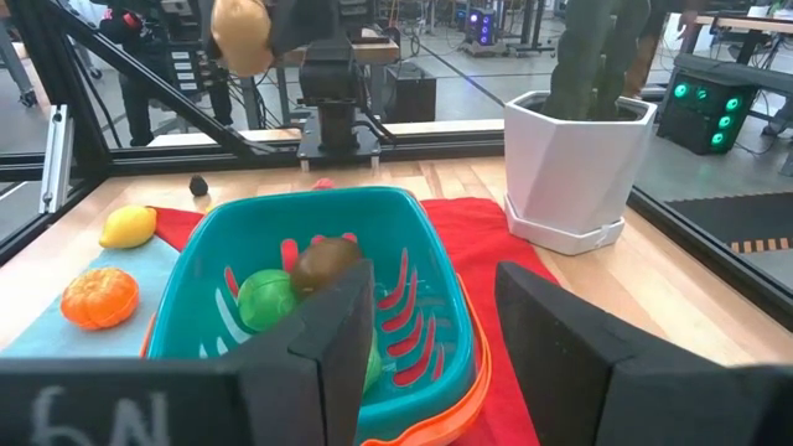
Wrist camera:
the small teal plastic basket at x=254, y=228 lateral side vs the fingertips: left
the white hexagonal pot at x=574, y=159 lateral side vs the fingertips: right
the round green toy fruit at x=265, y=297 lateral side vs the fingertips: left
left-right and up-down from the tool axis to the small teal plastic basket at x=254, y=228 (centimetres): left 13.0, down 7.0
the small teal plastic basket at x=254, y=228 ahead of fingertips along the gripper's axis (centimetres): 22.1
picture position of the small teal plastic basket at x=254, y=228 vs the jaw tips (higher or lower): higher
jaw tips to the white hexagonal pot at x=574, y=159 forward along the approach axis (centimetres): 27.0
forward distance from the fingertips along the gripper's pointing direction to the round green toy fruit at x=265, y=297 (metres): 0.166
